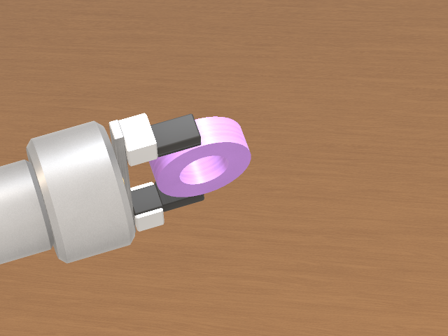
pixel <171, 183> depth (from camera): 122 cm
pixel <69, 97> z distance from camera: 370 cm
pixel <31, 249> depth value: 119 cm
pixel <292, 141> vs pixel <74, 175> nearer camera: Pixel <74, 175>
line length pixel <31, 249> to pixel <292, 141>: 223 cm
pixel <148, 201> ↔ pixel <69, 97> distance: 247 cm
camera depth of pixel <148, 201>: 125 cm
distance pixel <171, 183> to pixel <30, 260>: 197 cm
